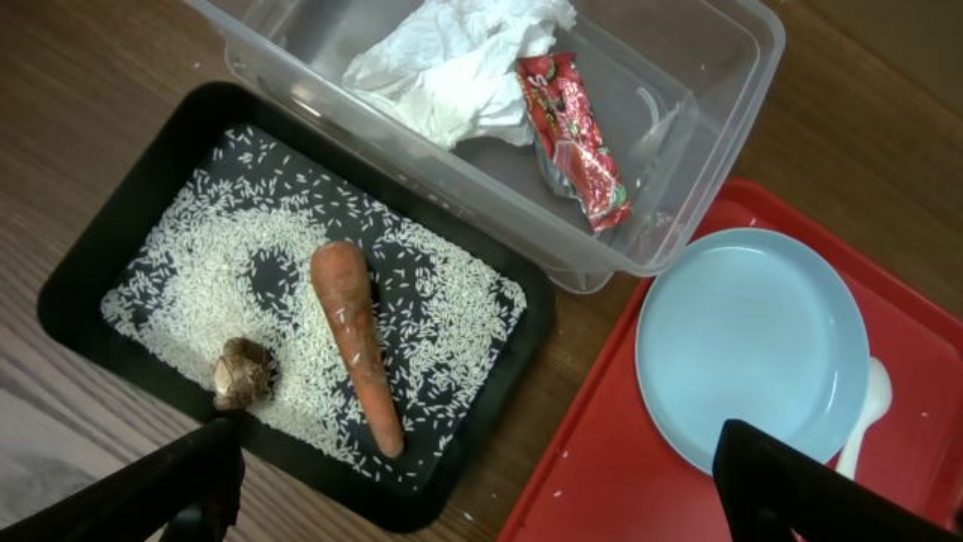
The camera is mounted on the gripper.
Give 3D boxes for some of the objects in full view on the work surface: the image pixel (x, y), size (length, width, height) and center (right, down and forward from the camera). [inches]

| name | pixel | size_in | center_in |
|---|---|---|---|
| black tray | [68, 303] | [10.9, 7.8, 1.5] | [-4.2, 1.0, 12.6] |

